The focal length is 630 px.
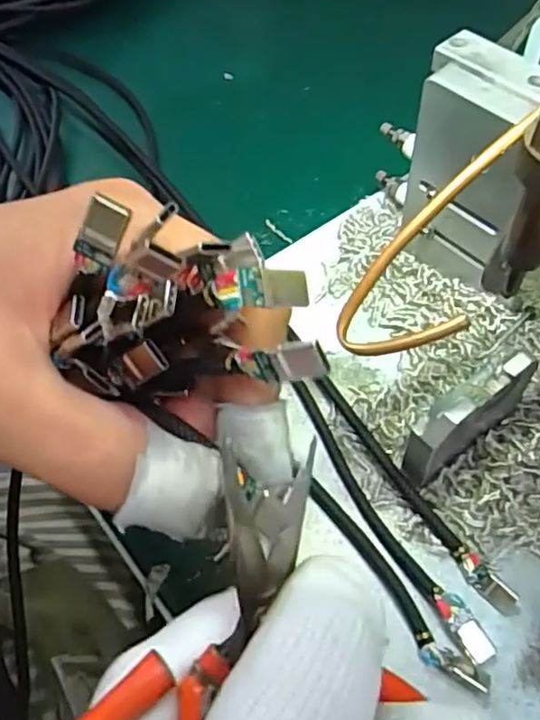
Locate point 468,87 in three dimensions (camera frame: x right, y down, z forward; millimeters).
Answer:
(68, -93, 213)

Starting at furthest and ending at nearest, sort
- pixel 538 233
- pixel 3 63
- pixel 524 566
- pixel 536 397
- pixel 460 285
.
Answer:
pixel 3 63, pixel 460 285, pixel 536 397, pixel 524 566, pixel 538 233

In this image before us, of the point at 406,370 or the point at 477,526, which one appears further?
the point at 406,370

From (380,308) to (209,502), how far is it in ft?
0.519

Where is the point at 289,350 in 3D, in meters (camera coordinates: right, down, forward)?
(0.004, -0.002, 0.123)

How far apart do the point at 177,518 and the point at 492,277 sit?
0.367 feet

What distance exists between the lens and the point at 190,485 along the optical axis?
132 millimetres

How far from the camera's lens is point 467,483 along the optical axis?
0.707 feet

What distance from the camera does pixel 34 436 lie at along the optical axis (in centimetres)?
12.6

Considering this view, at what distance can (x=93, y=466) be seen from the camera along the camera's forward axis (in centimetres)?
12.6

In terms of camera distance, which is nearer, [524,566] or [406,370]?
[524,566]

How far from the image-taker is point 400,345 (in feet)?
0.570

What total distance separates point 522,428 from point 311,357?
13.6 cm

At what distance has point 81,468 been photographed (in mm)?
126

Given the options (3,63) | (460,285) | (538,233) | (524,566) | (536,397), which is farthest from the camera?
(3,63)

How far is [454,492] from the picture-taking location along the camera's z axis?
21.5cm

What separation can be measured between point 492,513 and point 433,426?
0.044 meters

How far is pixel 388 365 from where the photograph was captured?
0.255 metres

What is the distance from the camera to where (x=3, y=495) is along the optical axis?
44.6 cm

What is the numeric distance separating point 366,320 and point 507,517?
0.097 metres

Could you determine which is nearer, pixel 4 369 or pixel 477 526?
pixel 4 369

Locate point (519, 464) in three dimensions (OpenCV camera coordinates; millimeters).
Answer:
(88, 37, 223)

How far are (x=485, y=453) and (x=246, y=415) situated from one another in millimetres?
115
